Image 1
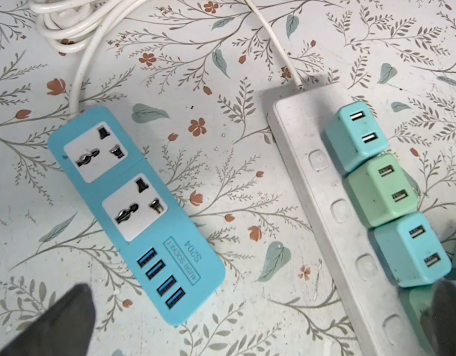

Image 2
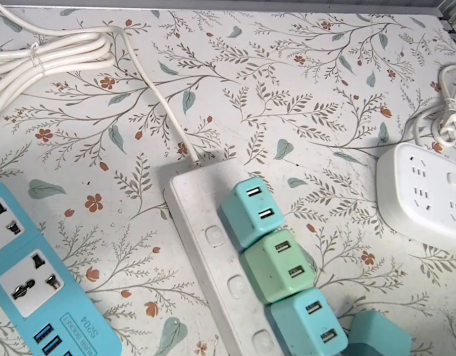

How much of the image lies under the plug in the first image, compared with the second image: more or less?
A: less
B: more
B
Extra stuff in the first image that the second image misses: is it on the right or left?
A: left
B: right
A
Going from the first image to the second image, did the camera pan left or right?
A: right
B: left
A
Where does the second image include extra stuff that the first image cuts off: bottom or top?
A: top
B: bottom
A
